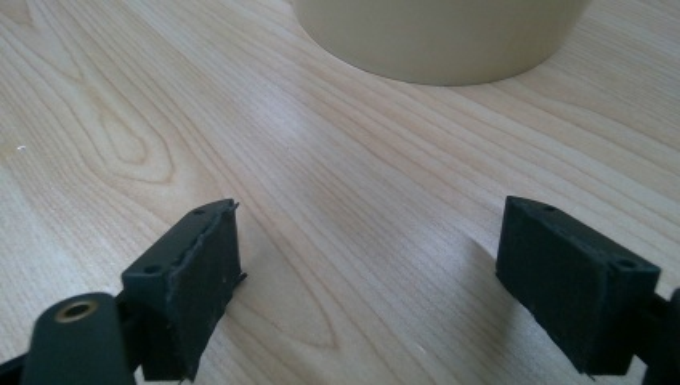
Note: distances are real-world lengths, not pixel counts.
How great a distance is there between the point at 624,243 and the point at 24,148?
20.3cm

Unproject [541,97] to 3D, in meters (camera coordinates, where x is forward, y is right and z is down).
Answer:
(0.136, 0.079, -0.037)

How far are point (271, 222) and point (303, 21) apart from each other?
9.5 centimetres

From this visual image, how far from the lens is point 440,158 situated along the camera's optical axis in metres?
0.122

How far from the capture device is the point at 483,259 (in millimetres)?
104

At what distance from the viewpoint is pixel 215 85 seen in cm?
13.9

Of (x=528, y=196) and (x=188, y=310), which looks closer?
(x=188, y=310)

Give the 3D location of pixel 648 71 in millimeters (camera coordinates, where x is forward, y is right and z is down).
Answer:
(142, 127, -50)

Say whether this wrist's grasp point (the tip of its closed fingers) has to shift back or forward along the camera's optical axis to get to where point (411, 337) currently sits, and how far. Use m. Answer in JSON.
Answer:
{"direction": "back", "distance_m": 0.019}

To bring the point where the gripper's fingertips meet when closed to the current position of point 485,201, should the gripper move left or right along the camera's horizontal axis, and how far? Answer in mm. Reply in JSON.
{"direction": "right", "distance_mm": 39}

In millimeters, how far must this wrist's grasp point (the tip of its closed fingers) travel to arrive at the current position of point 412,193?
17

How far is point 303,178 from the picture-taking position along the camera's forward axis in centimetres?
11.8

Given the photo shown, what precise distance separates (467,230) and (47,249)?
0.423ft

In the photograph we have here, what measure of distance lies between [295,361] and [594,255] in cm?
7.1

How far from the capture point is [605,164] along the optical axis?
0.120 meters

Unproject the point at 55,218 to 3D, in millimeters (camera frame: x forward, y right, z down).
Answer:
(110, -90, 9)

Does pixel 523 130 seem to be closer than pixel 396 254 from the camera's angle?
No

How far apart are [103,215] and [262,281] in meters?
0.057

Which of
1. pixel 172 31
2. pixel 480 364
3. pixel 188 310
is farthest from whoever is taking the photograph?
pixel 172 31

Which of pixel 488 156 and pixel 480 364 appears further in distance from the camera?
pixel 488 156

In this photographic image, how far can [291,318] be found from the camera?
9.6 cm

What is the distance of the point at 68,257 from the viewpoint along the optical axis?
0.104 meters

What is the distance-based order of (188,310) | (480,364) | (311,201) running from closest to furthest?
(188,310), (480,364), (311,201)

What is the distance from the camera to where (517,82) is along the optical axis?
5.50 inches

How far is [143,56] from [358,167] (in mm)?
106

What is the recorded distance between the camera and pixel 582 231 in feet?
0.224

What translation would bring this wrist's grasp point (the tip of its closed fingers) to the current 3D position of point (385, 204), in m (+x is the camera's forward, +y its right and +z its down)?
(0.001, 0.006, -0.003)
